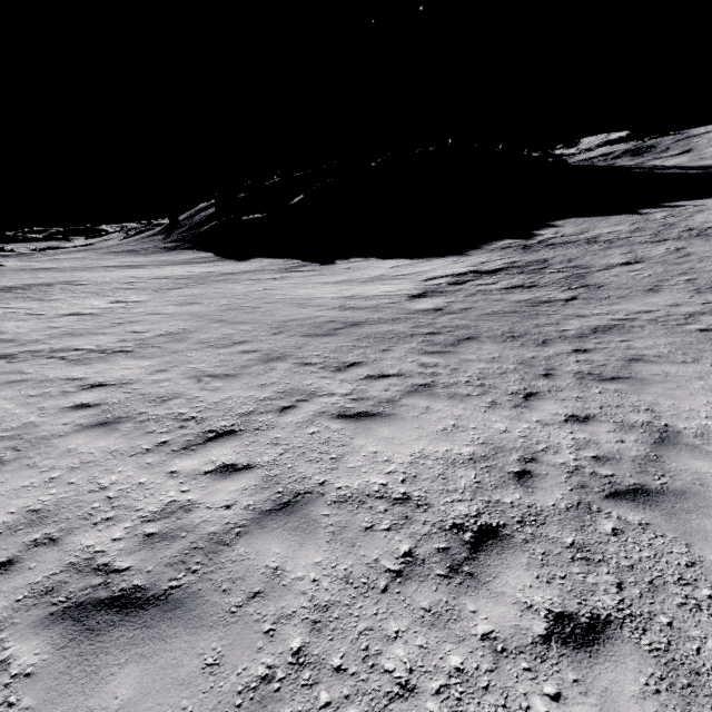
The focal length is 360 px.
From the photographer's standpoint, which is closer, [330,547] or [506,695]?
[506,695]

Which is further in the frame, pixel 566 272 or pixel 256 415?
pixel 566 272

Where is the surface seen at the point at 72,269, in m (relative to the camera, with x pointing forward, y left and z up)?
(37.62, 29.92, 9.11)

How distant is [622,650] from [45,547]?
5375 mm

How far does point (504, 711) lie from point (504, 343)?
9153mm

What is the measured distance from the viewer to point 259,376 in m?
8.48

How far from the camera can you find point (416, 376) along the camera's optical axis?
27.3 ft

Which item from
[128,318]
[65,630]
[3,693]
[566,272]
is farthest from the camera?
[566,272]

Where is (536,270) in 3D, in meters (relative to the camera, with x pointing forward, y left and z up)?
(21.30, -10.81, 5.09)

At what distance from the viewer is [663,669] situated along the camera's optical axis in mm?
2711

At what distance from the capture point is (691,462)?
5121 mm

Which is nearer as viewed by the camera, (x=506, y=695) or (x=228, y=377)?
(x=506, y=695)

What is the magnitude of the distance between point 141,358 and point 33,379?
7.43 ft

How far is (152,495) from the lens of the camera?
4.40 m

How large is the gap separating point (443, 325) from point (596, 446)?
295 inches

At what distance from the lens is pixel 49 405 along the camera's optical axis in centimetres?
694

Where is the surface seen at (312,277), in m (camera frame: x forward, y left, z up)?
(26.59, 3.28, 5.86)

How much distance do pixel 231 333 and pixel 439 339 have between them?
702 centimetres

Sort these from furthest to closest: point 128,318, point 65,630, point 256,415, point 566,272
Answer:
1. point 566,272
2. point 128,318
3. point 256,415
4. point 65,630

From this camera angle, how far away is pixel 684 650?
9.29 ft

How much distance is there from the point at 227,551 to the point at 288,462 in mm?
1572

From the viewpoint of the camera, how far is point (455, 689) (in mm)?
2574

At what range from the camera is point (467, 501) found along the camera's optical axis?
14.3 ft
